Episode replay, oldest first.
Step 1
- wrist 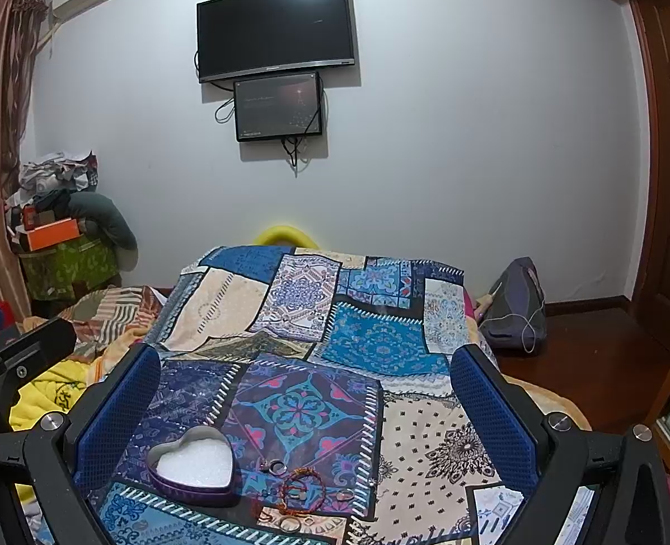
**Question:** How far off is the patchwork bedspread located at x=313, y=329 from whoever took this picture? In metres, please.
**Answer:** 0.76 meters

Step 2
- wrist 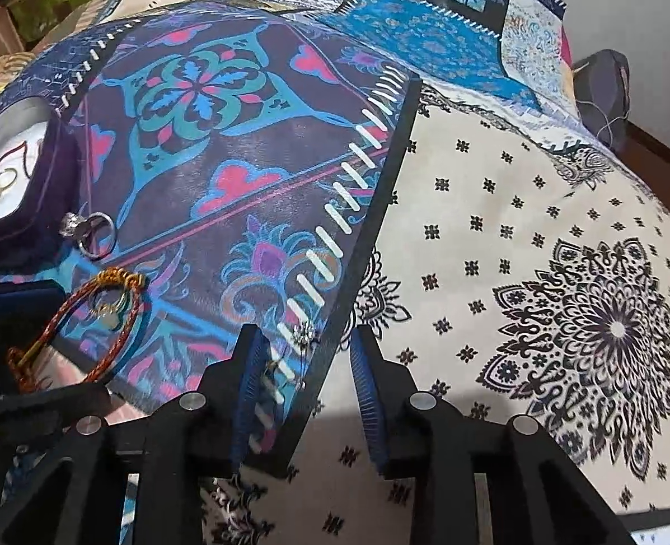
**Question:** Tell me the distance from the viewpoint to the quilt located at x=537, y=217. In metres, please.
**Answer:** 0.14 meters

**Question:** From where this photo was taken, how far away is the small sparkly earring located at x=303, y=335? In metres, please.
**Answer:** 0.13 meters

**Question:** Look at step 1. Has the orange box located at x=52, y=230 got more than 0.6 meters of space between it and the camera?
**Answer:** yes

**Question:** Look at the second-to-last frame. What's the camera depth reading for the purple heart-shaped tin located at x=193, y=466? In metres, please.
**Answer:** 0.31 meters

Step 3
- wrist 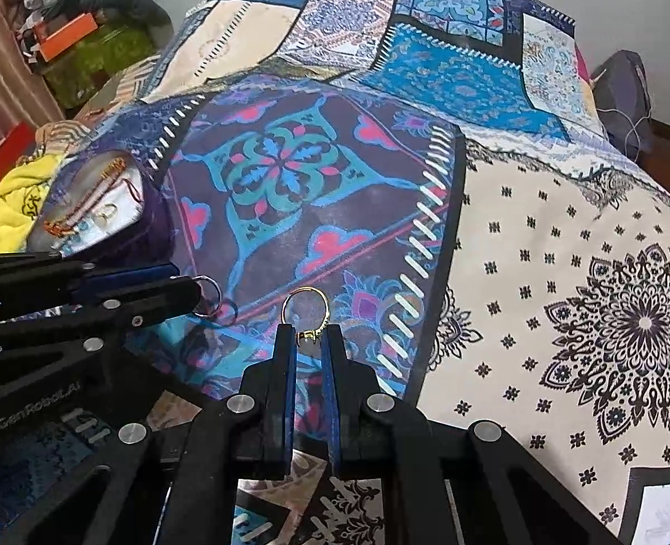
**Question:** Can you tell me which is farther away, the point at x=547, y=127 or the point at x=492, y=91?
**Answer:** the point at x=492, y=91

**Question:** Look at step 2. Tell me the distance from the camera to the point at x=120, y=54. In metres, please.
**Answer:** 0.16 meters

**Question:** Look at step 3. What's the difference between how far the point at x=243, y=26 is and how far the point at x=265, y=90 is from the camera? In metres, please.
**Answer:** 0.23 meters

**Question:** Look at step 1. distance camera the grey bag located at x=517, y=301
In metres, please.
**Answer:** 1.43 meters

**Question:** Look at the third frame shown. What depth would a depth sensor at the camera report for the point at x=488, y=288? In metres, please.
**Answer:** 0.16 meters

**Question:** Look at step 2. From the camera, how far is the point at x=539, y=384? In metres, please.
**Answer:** 0.10 meters

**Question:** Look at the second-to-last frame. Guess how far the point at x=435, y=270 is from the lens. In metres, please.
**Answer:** 0.14 meters

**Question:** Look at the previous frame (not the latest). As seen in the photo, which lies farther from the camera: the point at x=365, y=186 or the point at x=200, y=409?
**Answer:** the point at x=365, y=186

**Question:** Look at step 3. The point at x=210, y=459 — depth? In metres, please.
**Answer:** 0.06 meters

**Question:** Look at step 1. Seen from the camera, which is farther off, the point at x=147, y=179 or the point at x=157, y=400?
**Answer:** the point at x=147, y=179

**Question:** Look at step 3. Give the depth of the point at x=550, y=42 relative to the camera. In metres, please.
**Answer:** 0.41 meters

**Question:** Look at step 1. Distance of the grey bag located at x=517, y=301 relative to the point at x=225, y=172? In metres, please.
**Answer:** 1.51 meters

